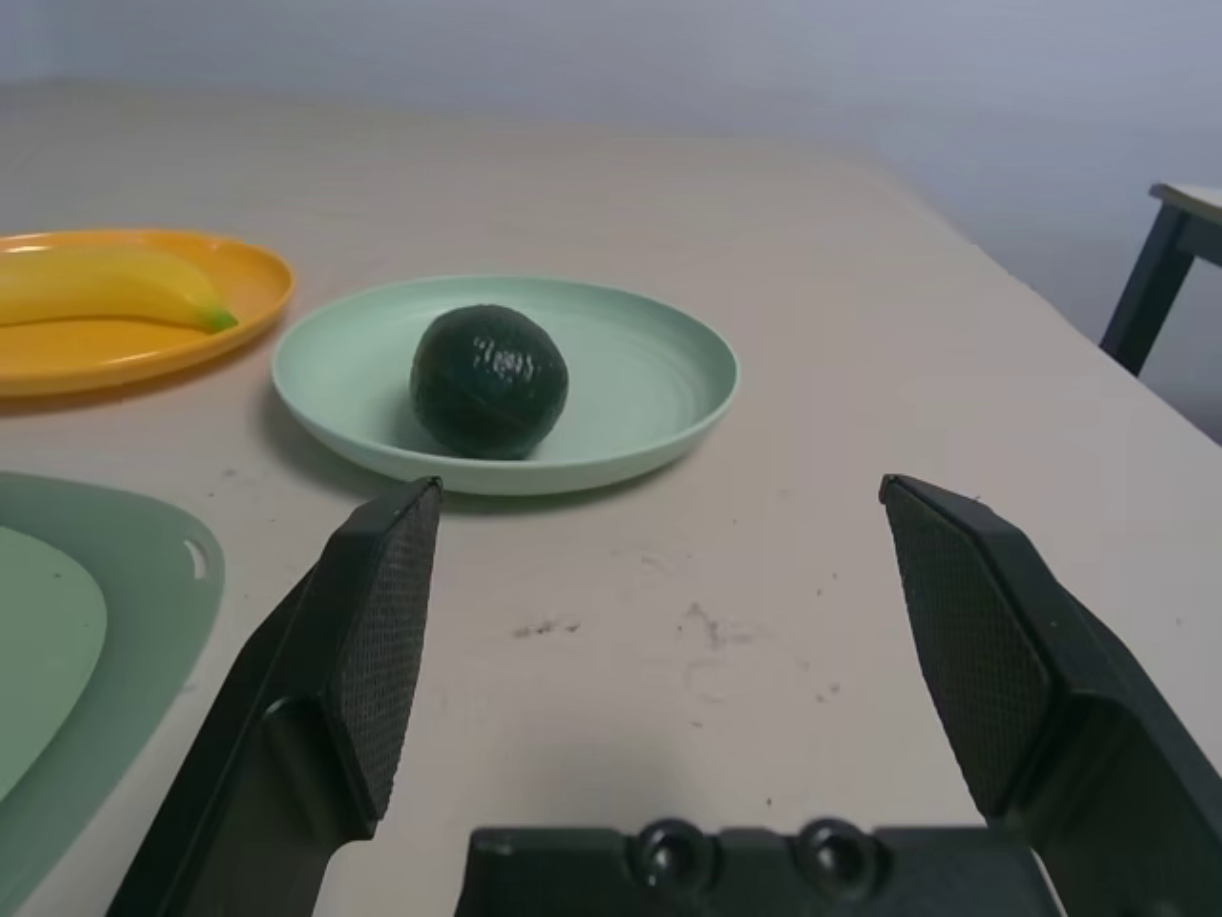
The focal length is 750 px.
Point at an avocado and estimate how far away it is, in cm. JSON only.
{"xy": [487, 379], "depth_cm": 24.5}
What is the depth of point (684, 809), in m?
0.165
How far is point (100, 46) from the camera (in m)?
0.894
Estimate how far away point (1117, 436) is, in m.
0.336
